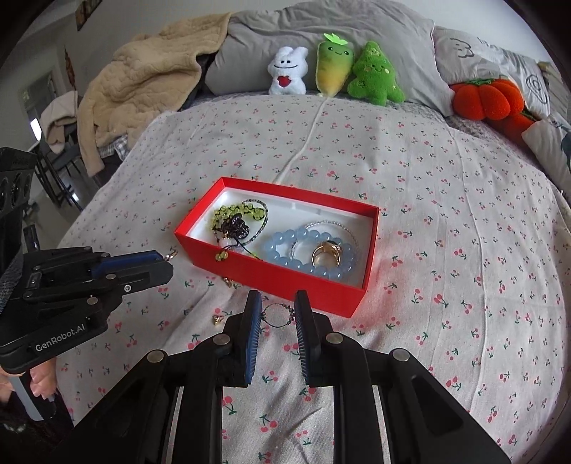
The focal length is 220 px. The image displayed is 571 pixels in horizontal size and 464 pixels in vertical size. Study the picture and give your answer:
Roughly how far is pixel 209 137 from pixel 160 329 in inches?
16.98

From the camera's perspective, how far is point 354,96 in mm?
502

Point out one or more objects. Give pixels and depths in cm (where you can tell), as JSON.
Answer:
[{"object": "thin dark beaded ring", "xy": [278, 316]}, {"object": "beige blanket", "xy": [143, 82], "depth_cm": 66.2}]

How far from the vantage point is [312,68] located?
1.680ft

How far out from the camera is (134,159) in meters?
0.545

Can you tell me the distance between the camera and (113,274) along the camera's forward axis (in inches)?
4.17

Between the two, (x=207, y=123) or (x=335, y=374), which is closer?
(x=335, y=374)

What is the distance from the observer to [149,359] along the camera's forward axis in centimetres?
6.0

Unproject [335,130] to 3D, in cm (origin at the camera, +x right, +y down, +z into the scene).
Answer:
(10.7, -21.0, 36.9)

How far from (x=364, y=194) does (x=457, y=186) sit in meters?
0.190

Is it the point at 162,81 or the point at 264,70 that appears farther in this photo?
the point at 162,81

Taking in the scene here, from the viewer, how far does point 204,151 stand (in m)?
0.403

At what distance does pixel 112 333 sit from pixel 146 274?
14.9cm

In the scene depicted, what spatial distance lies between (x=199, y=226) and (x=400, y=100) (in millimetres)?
630

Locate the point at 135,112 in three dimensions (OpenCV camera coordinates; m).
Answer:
(-0.664, -0.593, 0.718)

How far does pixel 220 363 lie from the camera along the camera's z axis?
0.223ft

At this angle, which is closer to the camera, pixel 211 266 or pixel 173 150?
pixel 211 266

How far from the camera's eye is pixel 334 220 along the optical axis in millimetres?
214
